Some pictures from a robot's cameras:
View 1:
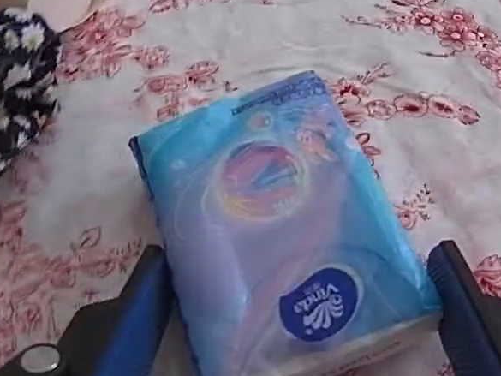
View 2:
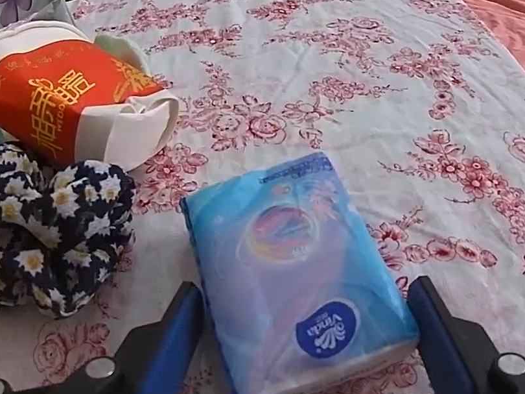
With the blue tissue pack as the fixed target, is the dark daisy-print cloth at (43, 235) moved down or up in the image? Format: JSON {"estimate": "down"}
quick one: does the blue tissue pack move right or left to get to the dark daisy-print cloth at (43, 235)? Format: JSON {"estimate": "left"}
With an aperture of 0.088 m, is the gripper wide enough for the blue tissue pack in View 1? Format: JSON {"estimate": true}
